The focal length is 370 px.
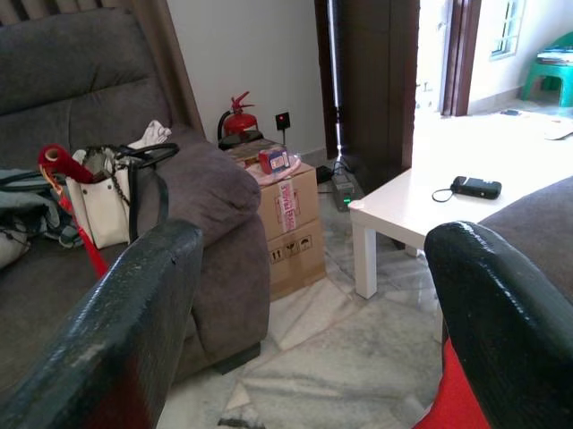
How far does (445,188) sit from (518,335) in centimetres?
106.2

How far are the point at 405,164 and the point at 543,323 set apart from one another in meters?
1.178

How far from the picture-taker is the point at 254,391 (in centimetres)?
95.4

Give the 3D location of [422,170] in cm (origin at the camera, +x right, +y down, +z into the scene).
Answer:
(43.4, -14.3, 115.2)

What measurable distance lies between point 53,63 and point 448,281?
1.204m

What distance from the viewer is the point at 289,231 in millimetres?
1126

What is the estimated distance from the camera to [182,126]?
1178 mm

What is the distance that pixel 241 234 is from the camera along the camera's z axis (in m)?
0.823

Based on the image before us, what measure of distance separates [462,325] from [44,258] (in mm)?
944

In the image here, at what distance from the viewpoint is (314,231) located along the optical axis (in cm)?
117.8

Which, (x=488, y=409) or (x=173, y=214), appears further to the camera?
(x=173, y=214)

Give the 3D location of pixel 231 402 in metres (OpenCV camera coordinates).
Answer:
(-0.144, 0.491, 0.939)

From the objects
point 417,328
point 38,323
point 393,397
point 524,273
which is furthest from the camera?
point 417,328

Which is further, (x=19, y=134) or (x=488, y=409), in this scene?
(x=19, y=134)

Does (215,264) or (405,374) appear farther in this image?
(405,374)

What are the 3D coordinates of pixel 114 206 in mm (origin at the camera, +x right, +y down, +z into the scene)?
(-387, -18, 809)

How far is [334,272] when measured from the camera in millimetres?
1292

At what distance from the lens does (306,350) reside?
1037 mm

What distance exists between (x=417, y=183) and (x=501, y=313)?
42.39 inches

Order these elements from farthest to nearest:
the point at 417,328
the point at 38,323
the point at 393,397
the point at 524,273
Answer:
the point at 417,328, the point at 393,397, the point at 38,323, the point at 524,273

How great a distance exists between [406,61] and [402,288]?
703 mm

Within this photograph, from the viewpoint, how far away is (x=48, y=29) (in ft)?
3.203

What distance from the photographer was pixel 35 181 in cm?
83.5
